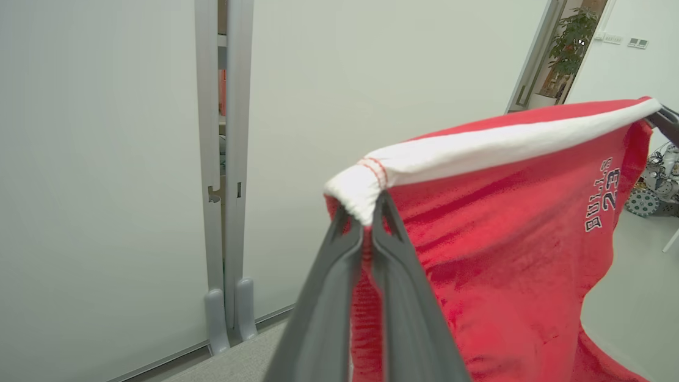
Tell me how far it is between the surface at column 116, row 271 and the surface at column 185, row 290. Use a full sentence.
The distance from the surface at column 116, row 271 to the surface at column 185, row 290 is 0.14 m.
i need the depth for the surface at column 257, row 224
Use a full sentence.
Along the camera's viewing axis, the surface at column 257, row 224 is 0.67 m out.
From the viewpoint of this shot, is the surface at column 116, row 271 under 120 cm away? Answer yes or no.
yes
